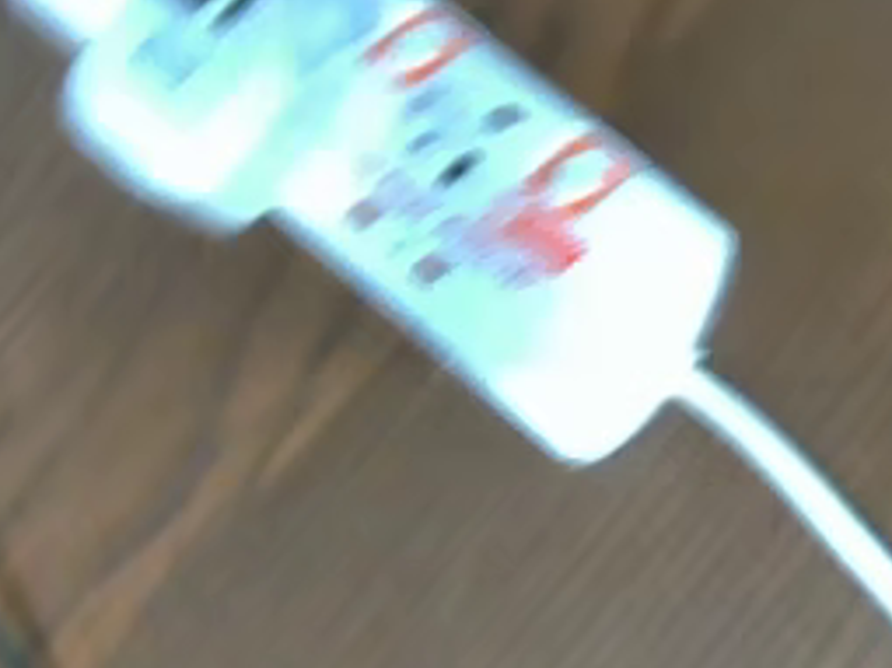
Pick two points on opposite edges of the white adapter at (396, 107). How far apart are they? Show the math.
Physical span: about 7.0 cm
Edges: (296, 235), (467, 18)
Span in pixels = sqrt((467 - 296)^2 + (235 - 18)^2) = 276 px
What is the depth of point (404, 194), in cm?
27.5
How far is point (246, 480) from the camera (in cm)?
29.6
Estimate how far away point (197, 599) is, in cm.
29.3
